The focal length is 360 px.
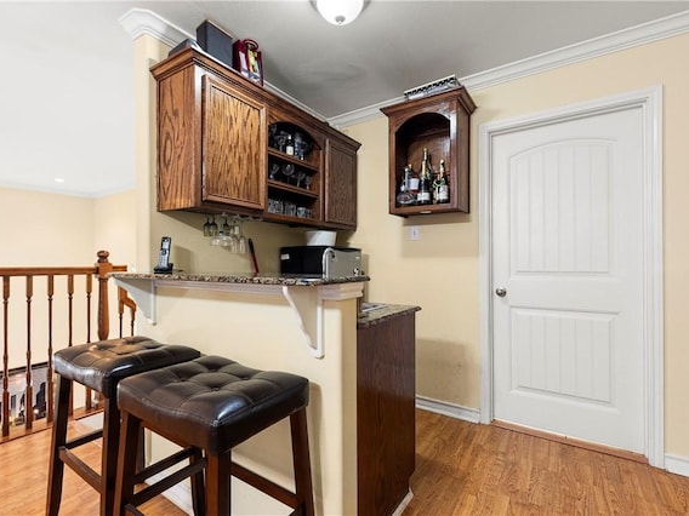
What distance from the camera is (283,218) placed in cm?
233

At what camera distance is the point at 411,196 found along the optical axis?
251 cm

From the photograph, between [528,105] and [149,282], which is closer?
[149,282]

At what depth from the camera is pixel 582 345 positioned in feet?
7.14

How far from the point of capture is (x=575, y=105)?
215 cm

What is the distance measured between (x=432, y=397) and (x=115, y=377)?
2101mm

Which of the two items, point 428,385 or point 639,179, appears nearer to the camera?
point 639,179

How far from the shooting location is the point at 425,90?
237cm

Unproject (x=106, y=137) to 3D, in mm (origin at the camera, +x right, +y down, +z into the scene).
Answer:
(-2395, -1210, 3517)

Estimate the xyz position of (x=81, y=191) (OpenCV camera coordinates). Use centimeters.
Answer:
(-441, -111, 586)

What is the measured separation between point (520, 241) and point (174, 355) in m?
2.11

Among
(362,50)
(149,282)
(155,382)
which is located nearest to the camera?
(155,382)

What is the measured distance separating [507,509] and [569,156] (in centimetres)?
194

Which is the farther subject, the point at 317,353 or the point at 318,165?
the point at 318,165

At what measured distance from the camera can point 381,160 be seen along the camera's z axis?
9.43ft

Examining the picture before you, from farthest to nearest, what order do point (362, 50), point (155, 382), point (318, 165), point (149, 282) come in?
point (318, 165) → point (362, 50) → point (149, 282) → point (155, 382)

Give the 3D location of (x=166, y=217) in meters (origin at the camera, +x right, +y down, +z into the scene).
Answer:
(-0.95, -0.22, 1.87)

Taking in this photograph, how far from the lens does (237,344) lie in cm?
145

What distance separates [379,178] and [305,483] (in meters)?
2.26

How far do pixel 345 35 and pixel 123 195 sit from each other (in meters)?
5.13

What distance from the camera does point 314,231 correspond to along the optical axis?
9.28ft

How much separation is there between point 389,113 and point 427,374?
6.25 feet

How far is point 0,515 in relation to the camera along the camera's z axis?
1.47 m
